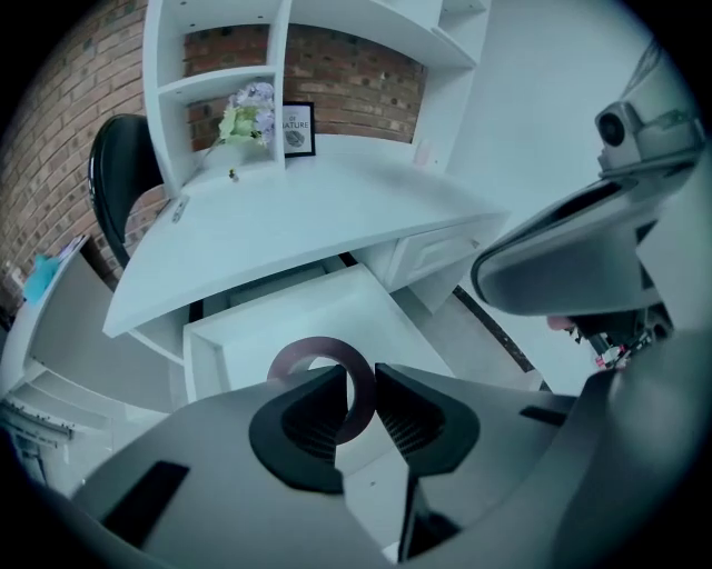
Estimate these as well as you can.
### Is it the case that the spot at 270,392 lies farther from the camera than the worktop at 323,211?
nope

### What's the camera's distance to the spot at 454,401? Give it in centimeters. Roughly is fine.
roughly 5 cm

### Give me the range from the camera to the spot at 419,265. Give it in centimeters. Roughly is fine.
roughly 33 cm

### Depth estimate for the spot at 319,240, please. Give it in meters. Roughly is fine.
roughly 0.17 m

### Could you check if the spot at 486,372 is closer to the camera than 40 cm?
nope

